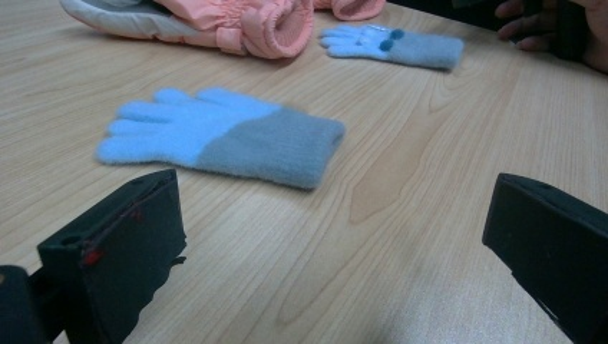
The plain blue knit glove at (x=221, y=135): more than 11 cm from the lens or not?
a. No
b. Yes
b. Yes

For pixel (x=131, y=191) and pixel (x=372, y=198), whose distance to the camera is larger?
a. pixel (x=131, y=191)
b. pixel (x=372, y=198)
b. pixel (x=372, y=198)

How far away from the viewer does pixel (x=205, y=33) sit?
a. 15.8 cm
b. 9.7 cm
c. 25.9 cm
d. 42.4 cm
c. 25.9 cm

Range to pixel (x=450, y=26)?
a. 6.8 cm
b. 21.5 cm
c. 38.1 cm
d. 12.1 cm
c. 38.1 cm

